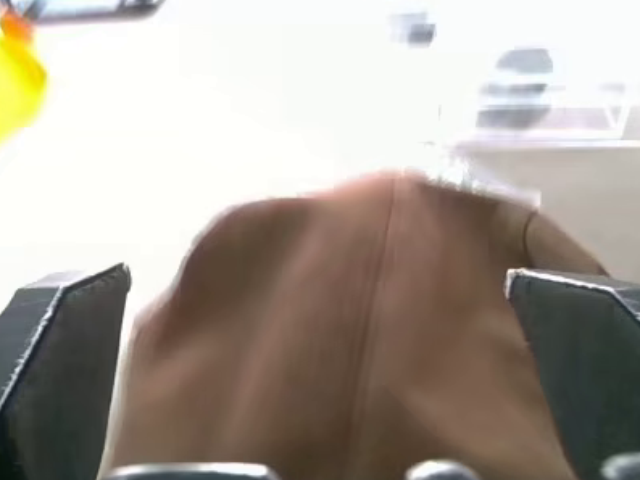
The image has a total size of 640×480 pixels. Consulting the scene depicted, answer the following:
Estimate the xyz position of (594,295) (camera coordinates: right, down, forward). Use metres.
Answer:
(0.035, 0.007, 0.083)

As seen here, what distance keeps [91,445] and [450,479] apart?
0.150 feet

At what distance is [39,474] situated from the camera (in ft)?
0.20

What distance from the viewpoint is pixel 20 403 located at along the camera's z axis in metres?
0.06

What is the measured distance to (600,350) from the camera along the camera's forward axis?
81 millimetres

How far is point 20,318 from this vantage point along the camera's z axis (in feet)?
0.23

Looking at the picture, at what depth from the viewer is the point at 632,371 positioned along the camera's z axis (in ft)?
0.24

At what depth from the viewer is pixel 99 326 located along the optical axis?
84mm

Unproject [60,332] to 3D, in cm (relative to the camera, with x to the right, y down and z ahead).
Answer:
(-3.0, 1.1, 7.0)

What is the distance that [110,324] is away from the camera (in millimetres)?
90

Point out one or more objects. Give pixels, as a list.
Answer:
- cap (347,337)

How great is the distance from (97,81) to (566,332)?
0.52 meters

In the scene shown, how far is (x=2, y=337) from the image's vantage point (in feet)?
0.22
